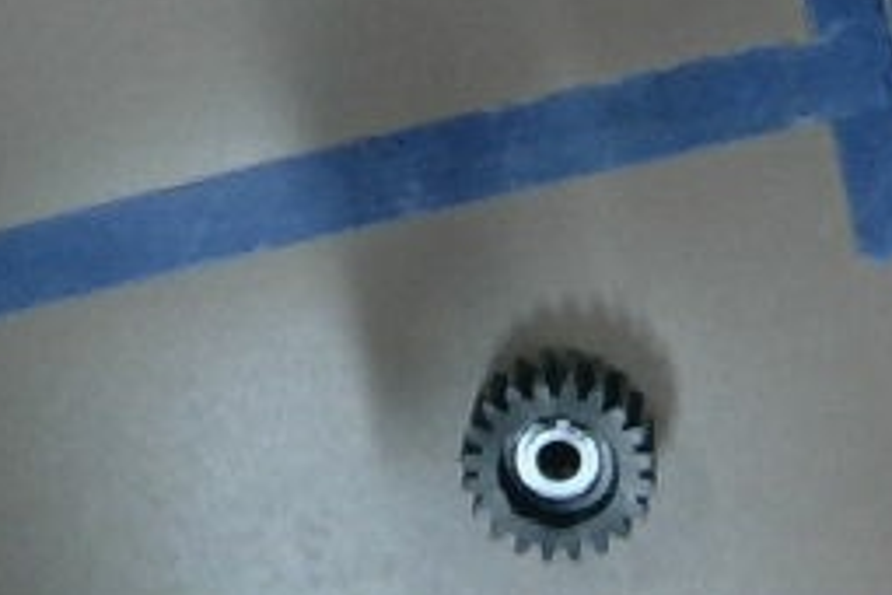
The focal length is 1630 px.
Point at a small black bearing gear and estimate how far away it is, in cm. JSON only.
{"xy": [561, 474], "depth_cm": 18.8}
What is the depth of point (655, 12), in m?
0.18
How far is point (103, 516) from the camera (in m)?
0.20
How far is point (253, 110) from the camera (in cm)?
18.7
